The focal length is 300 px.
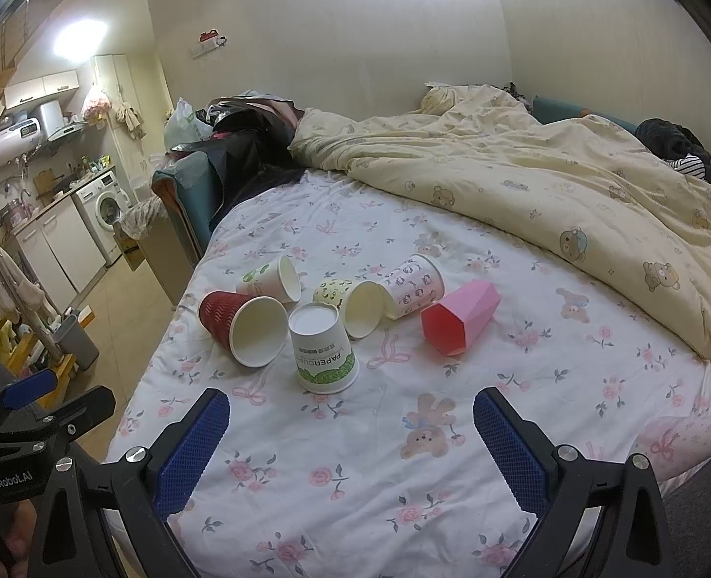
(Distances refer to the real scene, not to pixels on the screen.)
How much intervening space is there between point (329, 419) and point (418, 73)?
172.5 centimetres

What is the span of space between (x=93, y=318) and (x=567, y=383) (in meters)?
2.31

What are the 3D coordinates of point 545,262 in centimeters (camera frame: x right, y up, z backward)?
(29.9, 4.6, -40.4)

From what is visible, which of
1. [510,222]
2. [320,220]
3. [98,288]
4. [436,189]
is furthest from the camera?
[98,288]

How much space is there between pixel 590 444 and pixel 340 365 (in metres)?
0.27

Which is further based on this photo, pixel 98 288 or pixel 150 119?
pixel 150 119

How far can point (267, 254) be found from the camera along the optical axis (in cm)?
56.2

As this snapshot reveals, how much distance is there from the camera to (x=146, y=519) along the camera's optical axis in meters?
0.04

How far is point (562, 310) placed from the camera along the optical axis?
1.074 feet

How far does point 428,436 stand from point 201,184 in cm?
70.8

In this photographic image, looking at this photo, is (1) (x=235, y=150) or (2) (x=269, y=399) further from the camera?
(1) (x=235, y=150)

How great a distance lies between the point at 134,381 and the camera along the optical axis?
95.8cm

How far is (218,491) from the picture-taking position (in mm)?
214

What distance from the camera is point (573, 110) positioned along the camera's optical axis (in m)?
0.87

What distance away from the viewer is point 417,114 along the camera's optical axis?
4.014ft

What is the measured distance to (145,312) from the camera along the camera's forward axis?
1.33 metres

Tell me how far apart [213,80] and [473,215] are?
1.67 metres

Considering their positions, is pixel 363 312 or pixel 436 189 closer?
pixel 363 312

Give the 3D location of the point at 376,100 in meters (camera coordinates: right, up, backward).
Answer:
(0.118, 1.046, -1.421)

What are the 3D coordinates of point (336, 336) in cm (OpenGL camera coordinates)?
(-1.8, -4.5, -28.7)

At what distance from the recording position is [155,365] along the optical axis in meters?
0.35

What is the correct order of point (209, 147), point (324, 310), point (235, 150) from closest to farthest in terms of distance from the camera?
1. point (324, 310)
2. point (209, 147)
3. point (235, 150)

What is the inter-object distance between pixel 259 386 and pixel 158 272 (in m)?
0.90
